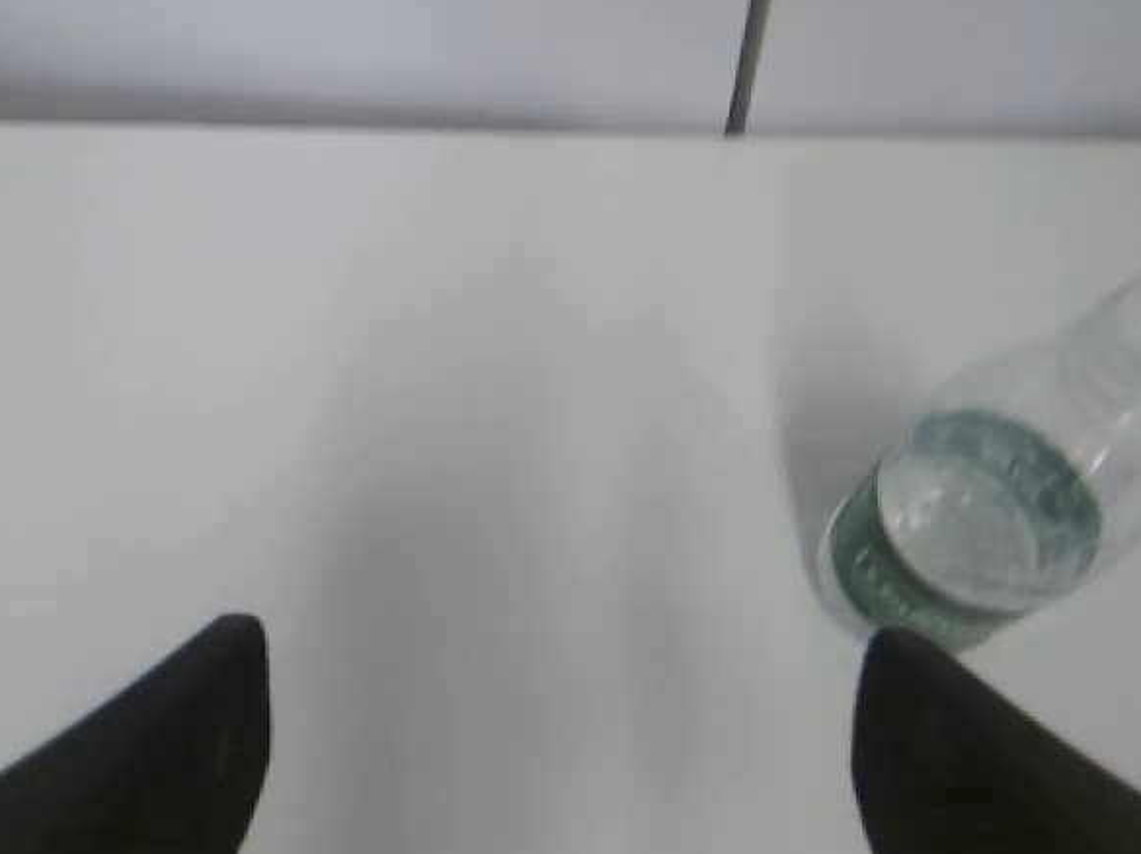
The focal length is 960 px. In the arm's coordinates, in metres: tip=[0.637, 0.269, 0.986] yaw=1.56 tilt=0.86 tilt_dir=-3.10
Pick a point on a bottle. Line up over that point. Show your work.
Bottle: pixel (1034, 472)
Going straight down, the gripper lands at: (605, 824)
Error right in the image ≈ 0.105 m
Error up in the image ≈ 0.069 m
Image right, in the arm's axes = (cos(yaw), sin(yaw)) = (cos(1.56), sin(1.56)) = (0.011, 1.000)
Image up, in the arm's axes = (-sin(yaw), cos(yaw)) = (-1.000, 0.011)
Move = error right × image right + error up × image up = 0.105 × (0.011, 1.000) + 0.069 × (-1.000, 0.011) = (-0.068, 0.106) m
New position = tip + move = (0.637, 0.269) + (-0.068, 0.106) = (0.569, 0.375) m
Distance to move = √((-0.068)² + 0.106²) = 0.126 m
Lined up to begin with (within 0.02 m)? 0.126 ≥ 0.02, so no
